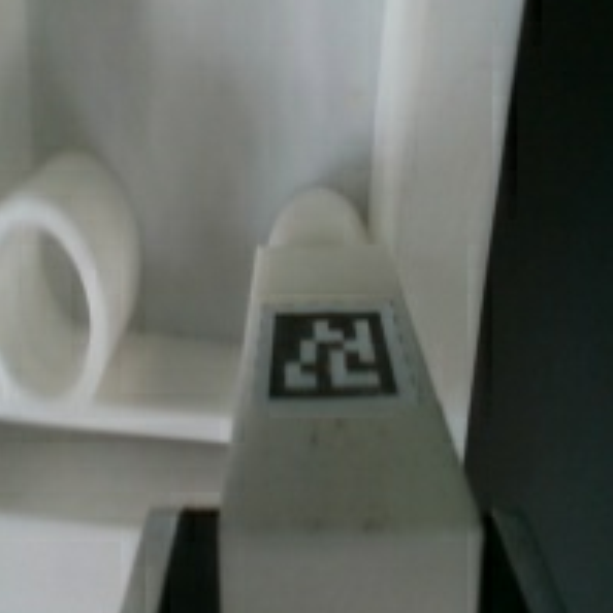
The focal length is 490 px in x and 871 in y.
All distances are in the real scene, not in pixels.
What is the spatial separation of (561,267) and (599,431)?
36 millimetres

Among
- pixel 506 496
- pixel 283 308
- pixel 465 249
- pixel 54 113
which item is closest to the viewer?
pixel 283 308

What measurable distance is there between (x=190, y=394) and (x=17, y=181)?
58mm

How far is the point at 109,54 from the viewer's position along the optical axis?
0.132 m

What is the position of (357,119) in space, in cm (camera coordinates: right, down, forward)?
(1.4, -2.9, 13.6)

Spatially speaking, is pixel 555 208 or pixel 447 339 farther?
pixel 555 208

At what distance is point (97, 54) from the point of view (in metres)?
0.132

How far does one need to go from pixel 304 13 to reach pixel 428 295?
53 millimetres

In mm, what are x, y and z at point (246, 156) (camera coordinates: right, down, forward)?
(-17, -24, 138)

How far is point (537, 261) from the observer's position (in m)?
0.145

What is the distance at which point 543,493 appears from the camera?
163 mm

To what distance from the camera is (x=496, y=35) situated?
0.104 m

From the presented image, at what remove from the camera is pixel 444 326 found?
0.118 meters

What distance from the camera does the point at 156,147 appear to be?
0.138m

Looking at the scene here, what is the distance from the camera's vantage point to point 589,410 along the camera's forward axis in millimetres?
156

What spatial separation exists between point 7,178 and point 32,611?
0.069 metres

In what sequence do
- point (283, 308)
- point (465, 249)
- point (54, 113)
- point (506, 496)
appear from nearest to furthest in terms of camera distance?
1. point (283, 308)
2. point (465, 249)
3. point (54, 113)
4. point (506, 496)

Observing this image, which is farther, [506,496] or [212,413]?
[506,496]

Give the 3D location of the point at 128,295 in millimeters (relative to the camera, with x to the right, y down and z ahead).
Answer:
(-50, -2, 137)

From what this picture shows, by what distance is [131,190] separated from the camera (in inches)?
5.52

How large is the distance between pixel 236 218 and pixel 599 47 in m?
0.103
